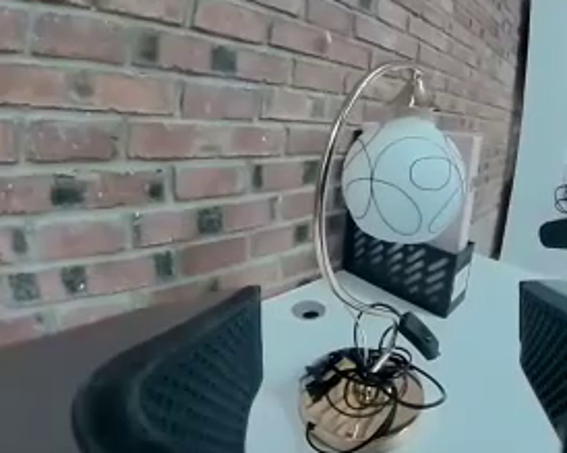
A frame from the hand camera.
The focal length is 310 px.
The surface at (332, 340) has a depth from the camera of 50 cm.
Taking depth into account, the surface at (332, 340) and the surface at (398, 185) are 32 cm apart.
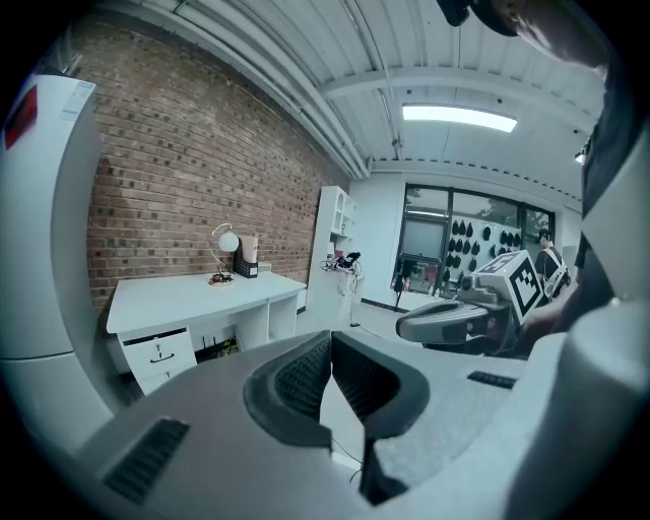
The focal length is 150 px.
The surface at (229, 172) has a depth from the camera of 101 cm.
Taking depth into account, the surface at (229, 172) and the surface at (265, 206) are 48 cm apart.
